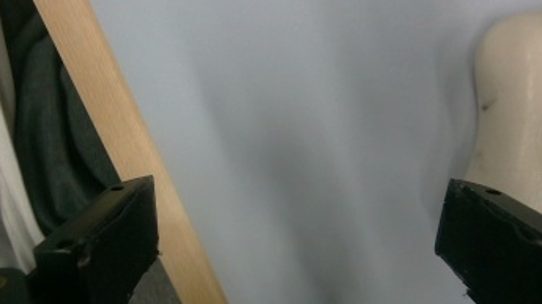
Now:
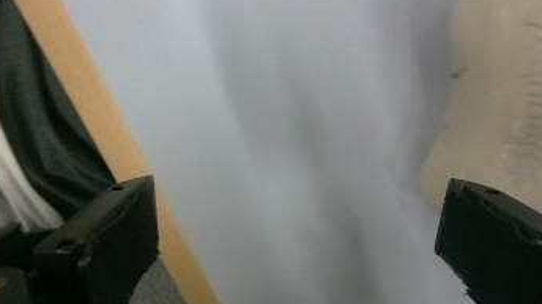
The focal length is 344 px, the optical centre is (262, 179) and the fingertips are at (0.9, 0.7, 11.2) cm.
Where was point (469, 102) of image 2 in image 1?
[501, 131]
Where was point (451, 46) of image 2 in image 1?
[478, 81]
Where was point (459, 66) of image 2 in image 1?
[488, 99]
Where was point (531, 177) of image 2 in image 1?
out of view
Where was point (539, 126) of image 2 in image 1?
out of view
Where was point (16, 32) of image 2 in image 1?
[44, 74]
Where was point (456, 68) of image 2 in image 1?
[484, 101]
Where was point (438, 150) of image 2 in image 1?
[472, 177]
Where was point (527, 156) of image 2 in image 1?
out of view
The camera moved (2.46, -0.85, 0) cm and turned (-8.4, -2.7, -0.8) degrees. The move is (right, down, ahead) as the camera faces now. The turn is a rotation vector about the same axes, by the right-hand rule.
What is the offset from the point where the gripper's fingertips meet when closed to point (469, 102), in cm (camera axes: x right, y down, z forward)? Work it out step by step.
Match in image 1: (501, 131)
Lens distortion: small
Without the rotation = (501, 131) rotated by (8.4, 2.7, 0.8) degrees = (535, 79)
Disparity in x = 535 - 469 = 66 px
Pixels from centre = 535 - 262 = 273 px
Depth = (focal length · move right - pixels from centre · move ahead) / disparity = (344 · 2.46 - 273 · 0) / 66 = (846.24 - 0) / 66 = 846.24 / 66 = 12.8 cm
Right of the camera = (x - centre x) · depth / focal length = (469 - 262) · 12.8 / 344 = 7.7 cm
Down from the camera = (y - centre y) · depth / focal length = (102 - 179) · 12.8 / 344 = -2.9 cm
From the fingertips = (right, down, depth) - fingertips = (7.7, -2.9, 12.8) - (0.9, 0.7, 11.2) = (6.8, -3.6, 1.6) cm
Between the fingers? no
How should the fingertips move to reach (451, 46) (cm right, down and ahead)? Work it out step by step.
Match in image 1: (478, 81)
Lens distortion: small
Without the rotation = (478, 81) rotated by (8.4, 2.7, 0.8) degrees = (516, 23)
Disparity in x = 516 - 451 = 65 px
Pixels from centre = 516 - 262 = 254 px
Depth = (focal length · move right - pixels from centre · move ahead) / disparity = (344 · 2.46 - 254 · 0) / 65 = (846.24 - 0) / 65 = 846.24 / 65 = 13.0 cm
Right of the camera = (x - centre x) · depth / focal length = (451 - 262) · 13.0 / 344 = 7.1 cm
Down from the camera = (y - centre y) · depth / focal length = (46 - 179) · 13.0 / 344 = -5.0 cm
From the fingertips = (right, down, depth) - fingertips = (7.1, -5.0, 13.0) - (0.9, 0.7, 11.2) = (6.2, -5.7, 1.8) cm
Between the fingers? no
